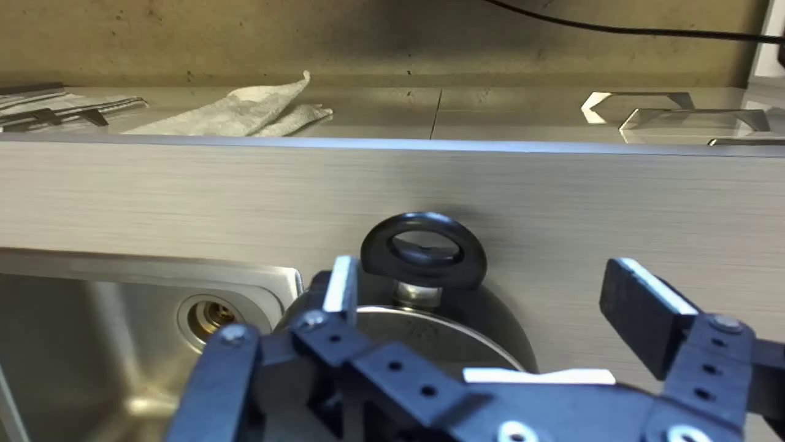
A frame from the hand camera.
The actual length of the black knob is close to 7.8 cm.
